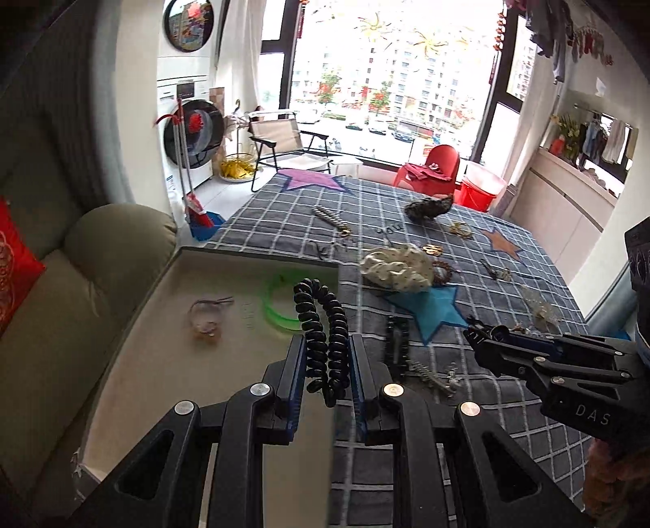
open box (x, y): column 154, row 325
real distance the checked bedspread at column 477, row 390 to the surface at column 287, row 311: 23.3 cm
